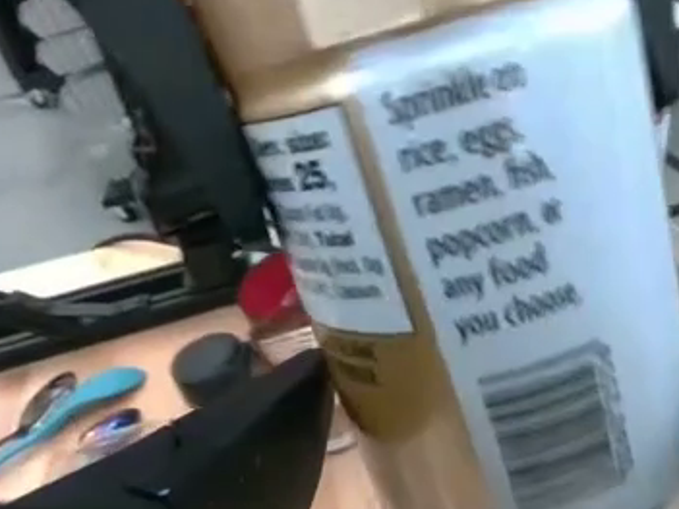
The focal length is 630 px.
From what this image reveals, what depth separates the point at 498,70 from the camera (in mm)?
61

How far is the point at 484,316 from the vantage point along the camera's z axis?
6.7cm

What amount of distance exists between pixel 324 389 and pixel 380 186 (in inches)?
1.78

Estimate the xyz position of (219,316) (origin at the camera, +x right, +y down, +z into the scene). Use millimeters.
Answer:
(-107, 58, 606)

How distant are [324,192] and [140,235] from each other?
0.749m

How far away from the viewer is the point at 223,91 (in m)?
0.079

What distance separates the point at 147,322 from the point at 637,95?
0.589 metres

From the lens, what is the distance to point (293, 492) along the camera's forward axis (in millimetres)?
89

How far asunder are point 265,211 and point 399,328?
0.023 meters

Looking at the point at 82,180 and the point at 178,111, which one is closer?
the point at 178,111

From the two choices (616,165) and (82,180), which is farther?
(82,180)

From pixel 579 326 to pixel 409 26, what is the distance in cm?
3.7

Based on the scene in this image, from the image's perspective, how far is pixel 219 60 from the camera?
7.7 centimetres

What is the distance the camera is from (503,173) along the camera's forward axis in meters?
0.063

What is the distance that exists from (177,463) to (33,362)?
1.987ft

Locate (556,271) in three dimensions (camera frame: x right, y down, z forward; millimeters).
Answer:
(24, 2, 66)

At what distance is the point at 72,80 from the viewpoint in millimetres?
2610

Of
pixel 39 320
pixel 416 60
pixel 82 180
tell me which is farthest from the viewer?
pixel 82 180

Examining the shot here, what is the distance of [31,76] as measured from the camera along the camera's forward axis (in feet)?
12.975

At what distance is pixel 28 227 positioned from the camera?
2840 millimetres

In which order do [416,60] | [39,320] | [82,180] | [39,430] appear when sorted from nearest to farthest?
[416,60]
[39,430]
[39,320]
[82,180]

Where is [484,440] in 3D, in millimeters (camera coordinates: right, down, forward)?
(17, 22, 72)
